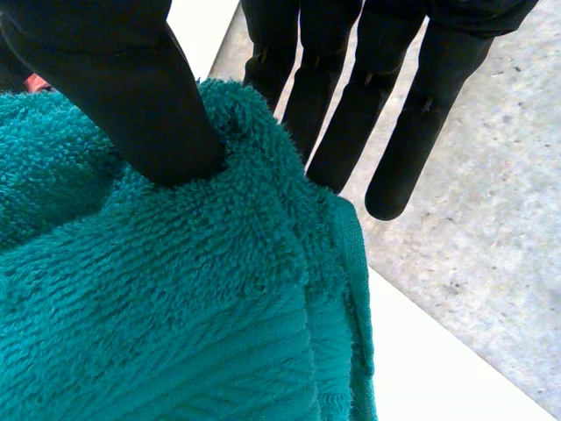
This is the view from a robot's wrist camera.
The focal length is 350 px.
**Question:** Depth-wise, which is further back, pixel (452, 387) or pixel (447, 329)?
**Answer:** Pixel (447, 329) is deeper.

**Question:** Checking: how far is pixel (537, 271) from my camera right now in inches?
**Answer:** 21.8 inches.

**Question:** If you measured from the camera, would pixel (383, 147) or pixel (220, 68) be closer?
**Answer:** It's pixel (383, 147).

